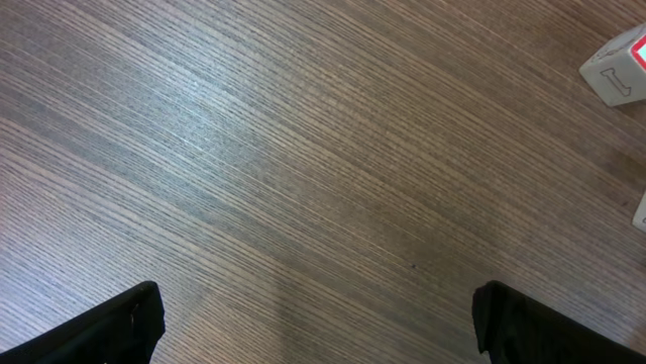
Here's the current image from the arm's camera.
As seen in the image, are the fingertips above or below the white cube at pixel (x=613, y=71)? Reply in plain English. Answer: The fingertips appear below the white cube at pixel (x=613, y=71) in the image.
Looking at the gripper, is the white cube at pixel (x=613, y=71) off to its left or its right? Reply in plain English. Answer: For alignment with the white cube at pixel (x=613, y=71), the direction of travel is right.
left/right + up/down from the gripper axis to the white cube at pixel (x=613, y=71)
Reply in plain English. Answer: In the tool frame, pointing the fingers straight at the white cube at pixel (x=613, y=71) calls for a shift of 0.157 m right and 0.049 m up.
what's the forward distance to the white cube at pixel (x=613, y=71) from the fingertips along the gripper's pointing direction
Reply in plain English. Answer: The gripper's remaining advance to be level with the white cube at pixel (x=613, y=71) is 0.114 m.
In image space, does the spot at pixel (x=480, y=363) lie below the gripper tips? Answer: Yes.
